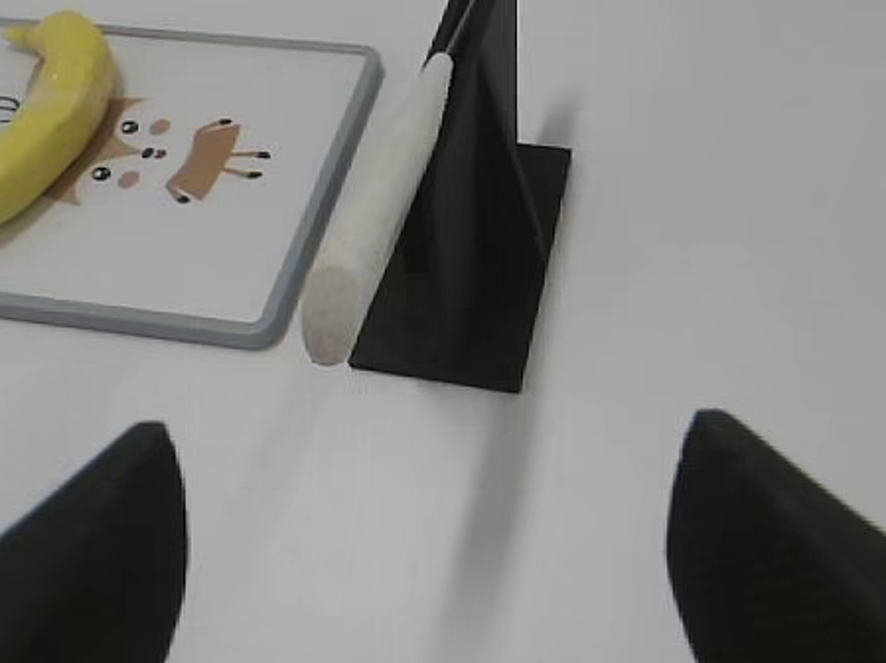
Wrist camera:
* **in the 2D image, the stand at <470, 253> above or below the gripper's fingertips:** above
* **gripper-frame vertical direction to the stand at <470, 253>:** down
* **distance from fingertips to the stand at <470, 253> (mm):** 296
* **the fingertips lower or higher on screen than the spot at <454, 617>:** higher
